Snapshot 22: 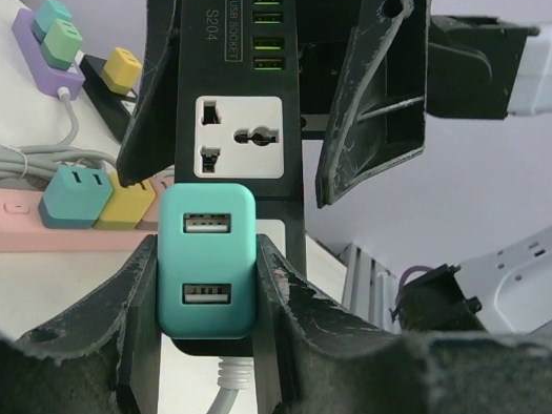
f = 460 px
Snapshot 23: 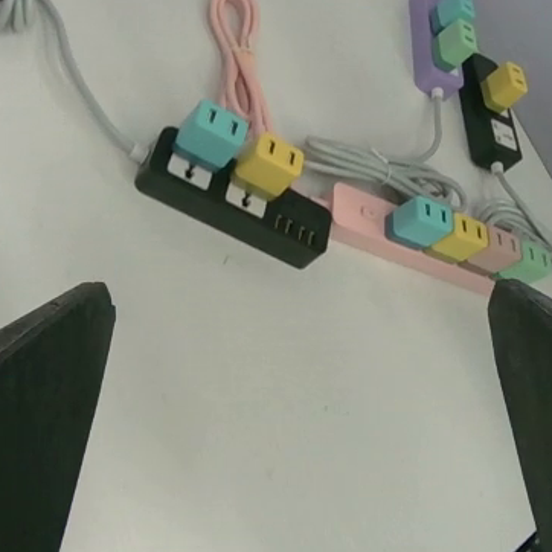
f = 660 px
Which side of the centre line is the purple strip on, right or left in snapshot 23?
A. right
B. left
A. right
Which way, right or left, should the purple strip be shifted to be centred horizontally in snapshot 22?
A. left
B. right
B. right
